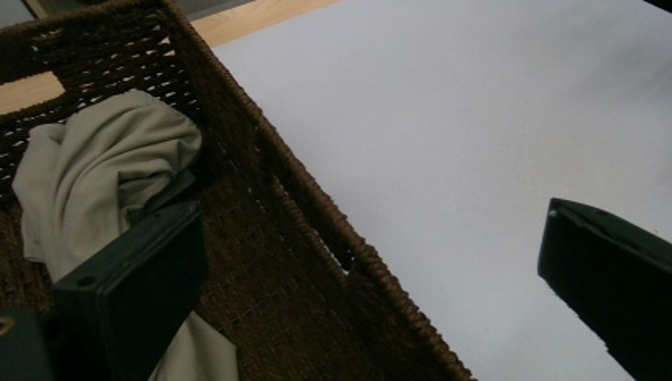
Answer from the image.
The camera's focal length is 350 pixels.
The cloth at (102, 169) is at a depth of 8.2 inches.
The camera's distance to pixel (133, 211) comes out to 8.7 inches.
The distance between the lens and pixel (417, 357) is 5.2 inches.
The camera's distance to the white tabletop at (462, 134) comes out to 13.3 inches.
Pixel (208, 354) and pixel (15, 203) differ in depth, and the closer of them is pixel (208, 354).
The estimated depth of pixel (232, 92) from the camera is 7.3 inches.
Pixel (644, 289) has a depth from the camera of 2.5 inches.
From where the picture was taken, pixel (86, 256) is about 7.3 inches away.
